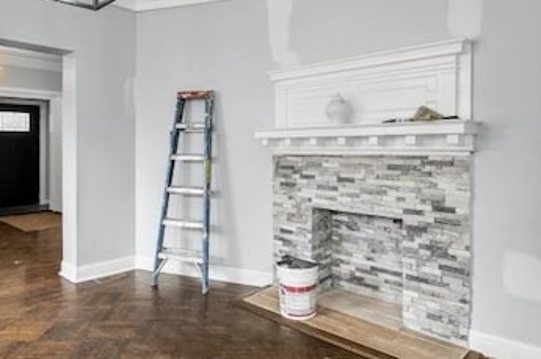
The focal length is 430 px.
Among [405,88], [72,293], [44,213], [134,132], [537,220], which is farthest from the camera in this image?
[44,213]

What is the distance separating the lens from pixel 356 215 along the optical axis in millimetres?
3534

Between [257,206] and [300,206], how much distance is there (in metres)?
0.46

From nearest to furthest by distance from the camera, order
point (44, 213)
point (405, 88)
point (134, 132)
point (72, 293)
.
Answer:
point (405, 88) < point (72, 293) < point (134, 132) < point (44, 213)

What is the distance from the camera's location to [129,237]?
432 cm

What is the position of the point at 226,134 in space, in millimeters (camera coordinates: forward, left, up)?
(3959, 415, 426)

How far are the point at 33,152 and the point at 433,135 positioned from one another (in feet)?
26.5

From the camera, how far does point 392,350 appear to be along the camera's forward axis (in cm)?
265

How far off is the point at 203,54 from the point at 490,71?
2.44 meters

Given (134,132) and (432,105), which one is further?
(134,132)

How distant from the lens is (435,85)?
9.22ft

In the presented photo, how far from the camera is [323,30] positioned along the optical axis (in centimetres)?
338

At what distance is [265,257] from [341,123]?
141cm

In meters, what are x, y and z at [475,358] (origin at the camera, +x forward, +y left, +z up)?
(2.61, -1.20, -1.04)

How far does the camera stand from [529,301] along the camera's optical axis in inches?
98.9

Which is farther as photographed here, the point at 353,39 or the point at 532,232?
the point at 353,39

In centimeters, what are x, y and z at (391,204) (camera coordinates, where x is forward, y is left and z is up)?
(300, -82, -17)

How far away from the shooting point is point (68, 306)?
3.32 metres

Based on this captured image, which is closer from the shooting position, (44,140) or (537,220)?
(537,220)

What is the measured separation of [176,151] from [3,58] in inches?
180

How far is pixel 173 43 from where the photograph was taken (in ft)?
13.4

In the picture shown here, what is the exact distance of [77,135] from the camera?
390 centimetres

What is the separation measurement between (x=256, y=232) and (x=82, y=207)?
1.65 metres
